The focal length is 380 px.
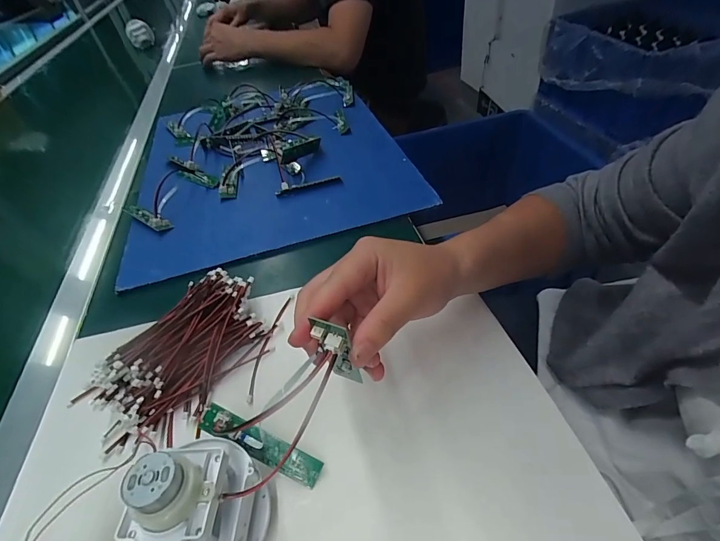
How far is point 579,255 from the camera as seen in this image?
36.0cm

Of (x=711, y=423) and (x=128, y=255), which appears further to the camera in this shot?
(x=128, y=255)

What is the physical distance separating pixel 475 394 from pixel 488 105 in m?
2.109

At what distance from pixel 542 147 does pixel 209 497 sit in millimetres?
1140

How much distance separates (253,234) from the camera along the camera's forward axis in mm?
434

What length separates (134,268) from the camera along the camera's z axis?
40.9 centimetres

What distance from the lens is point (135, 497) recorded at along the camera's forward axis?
0.569 feet

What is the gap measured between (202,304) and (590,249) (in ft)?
1.158

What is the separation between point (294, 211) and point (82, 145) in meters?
1.870

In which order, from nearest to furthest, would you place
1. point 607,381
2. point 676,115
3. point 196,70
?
point 607,381 → point 196,70 → point 676,115

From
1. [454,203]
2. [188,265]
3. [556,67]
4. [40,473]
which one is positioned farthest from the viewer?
[556,67]

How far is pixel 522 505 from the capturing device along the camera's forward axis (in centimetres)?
23.9

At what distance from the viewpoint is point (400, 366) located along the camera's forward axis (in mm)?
294

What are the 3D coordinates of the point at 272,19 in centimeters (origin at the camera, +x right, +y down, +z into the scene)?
(-26.2, -75.2, 114.3)

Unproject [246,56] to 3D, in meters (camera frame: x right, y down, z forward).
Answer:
(-0.248, -0.468, 0.834)

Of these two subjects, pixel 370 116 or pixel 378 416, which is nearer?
pixel 378 416

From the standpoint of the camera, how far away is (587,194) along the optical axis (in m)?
0.345

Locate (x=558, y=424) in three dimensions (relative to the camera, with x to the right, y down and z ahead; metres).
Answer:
(0.135, 0.105, 0.260)

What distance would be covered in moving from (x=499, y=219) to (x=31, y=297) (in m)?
1.240

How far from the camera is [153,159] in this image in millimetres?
603

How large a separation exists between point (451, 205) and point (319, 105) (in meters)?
0.562

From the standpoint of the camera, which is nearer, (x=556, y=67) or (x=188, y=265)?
(x=188, y=265)

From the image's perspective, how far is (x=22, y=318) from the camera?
3.363ft
